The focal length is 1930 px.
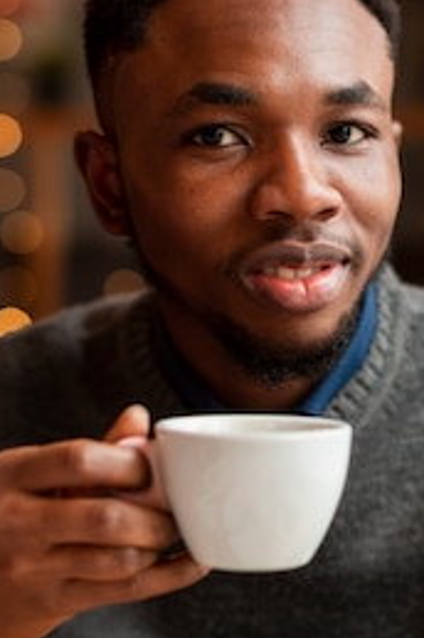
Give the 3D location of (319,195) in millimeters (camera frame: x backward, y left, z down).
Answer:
(-1333, -74, -84)

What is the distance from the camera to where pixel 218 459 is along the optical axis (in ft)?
3.02

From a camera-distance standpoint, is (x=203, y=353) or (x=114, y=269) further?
(x=114, y=269)

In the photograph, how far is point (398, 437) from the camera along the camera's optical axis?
59.4 inches

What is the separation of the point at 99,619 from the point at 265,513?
0.58 m

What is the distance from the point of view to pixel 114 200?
156cm

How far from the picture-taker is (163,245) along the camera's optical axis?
4.70 feet

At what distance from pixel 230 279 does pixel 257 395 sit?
131mm

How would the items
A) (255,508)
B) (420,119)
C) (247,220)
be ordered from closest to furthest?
1. (255,508)
2. (247,220)
3. (420,119)

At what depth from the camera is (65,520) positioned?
101 cm

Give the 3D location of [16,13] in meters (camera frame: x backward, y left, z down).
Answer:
(-5.61, 0.56, -0.87)

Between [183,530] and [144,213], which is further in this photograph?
[144,213]

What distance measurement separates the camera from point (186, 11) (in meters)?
1.41

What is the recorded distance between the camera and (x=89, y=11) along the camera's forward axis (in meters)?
1.51

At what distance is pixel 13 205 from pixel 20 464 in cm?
461

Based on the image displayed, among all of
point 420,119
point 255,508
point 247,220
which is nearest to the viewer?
point 255,508

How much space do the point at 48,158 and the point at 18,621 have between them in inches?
178

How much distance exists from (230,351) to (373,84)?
0.71ft

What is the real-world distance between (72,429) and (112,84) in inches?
11.2

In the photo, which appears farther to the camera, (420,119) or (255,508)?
(420,119)

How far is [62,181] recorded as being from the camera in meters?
5.58

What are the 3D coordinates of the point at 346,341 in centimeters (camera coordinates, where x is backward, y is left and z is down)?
(-147, -10, 2)

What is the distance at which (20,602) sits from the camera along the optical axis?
1072mm
